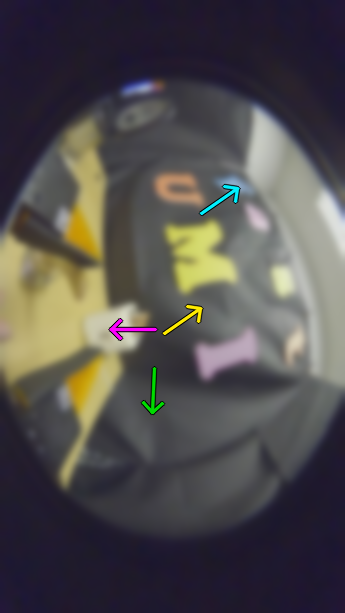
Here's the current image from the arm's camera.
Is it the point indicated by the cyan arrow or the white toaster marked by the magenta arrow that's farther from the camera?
the point indicated by the cyan arrow
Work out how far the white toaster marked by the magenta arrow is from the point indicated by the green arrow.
42.9 cm
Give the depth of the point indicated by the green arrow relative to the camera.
55.1 cm
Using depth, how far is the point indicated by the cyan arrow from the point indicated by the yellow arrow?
109.4 cm
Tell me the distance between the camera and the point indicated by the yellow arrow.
63.3 cm
